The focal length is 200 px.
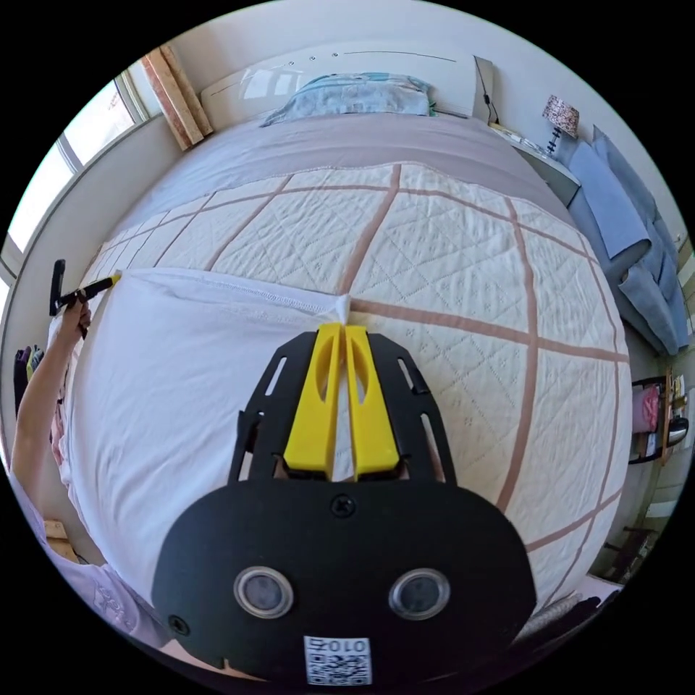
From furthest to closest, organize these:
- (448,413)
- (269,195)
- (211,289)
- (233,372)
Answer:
1. (269,195)
2. (211,289)
3. (233,372)
4. (448,413)

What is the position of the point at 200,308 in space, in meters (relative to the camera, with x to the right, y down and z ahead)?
(-0.166, -0.051, 0.191)

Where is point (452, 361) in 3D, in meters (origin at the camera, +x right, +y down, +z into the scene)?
(0.082, 0.006, 0.145)

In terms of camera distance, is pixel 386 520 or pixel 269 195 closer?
pixel 386 520

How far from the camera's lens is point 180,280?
214 mm

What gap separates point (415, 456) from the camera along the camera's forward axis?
0.200 ft

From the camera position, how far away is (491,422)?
0.128 m

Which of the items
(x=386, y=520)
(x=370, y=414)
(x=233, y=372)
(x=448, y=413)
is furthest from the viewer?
(x=233, y=372)

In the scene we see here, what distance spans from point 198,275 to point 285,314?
0.157m

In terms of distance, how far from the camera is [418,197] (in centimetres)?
21.0

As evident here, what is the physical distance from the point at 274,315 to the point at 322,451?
0.144 metres

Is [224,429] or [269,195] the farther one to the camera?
[269,195]

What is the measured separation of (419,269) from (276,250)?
0.507 ft

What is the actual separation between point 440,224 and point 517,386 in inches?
7.41

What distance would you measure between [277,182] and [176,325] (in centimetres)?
28.7

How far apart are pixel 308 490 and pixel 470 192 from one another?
1.229 ft

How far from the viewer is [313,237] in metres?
0.202

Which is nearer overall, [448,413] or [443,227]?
[448,413]

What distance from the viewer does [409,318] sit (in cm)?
16.0

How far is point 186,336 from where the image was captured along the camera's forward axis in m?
0.182

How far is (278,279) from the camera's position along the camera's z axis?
0.620ft

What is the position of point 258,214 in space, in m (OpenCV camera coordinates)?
(-0.129, -0.200, 0.236)

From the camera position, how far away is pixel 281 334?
168 millimetres
